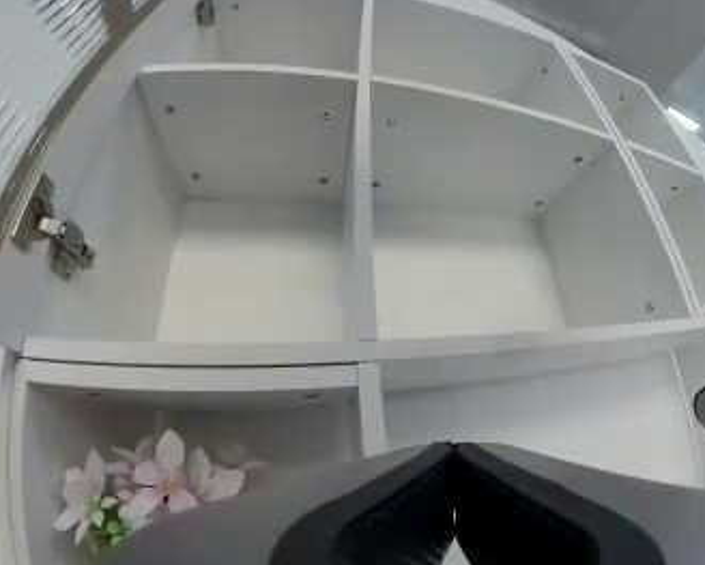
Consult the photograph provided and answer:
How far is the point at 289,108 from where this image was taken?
15.31 inches

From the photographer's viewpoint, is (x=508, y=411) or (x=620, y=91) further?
(x=620, y=91)

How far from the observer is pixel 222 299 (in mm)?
492

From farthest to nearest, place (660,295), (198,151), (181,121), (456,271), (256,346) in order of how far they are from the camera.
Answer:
(456,271) > (198,151) > (181,121) > (660,295) > (256,346)

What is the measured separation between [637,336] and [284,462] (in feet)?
1.422

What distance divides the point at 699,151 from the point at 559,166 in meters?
1.369

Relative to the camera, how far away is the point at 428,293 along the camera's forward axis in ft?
1.676

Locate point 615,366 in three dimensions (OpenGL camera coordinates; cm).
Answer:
(47.7, -16.1, -45.8)

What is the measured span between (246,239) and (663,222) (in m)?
0.631

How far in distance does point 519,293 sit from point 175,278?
0.565 metres

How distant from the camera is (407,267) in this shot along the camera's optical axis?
1.730 ft

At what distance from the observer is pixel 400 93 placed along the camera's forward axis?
1.179 ft

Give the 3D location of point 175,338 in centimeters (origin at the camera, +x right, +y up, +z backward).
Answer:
(-25.8, -7.8, -46.4)

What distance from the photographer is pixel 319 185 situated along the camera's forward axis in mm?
527

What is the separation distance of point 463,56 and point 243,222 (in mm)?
537

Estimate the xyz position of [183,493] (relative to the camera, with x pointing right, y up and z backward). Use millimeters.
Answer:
(-130, -148, -211)

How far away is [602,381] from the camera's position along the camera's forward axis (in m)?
0.446

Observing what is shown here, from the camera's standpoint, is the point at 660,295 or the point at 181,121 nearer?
the point at 660,295

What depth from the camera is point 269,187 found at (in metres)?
0.530

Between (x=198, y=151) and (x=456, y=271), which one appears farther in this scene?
(x=456, y=271)

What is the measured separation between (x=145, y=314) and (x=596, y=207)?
690mm

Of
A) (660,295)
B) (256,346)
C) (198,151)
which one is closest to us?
(256,346)

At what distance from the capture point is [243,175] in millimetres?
501
